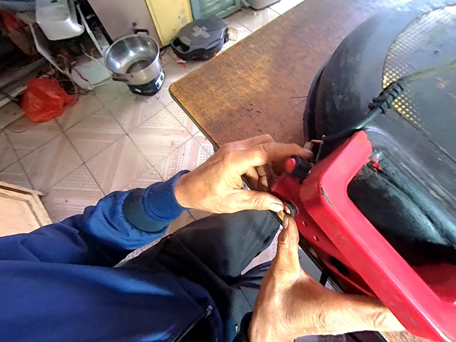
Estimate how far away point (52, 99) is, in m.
1.240
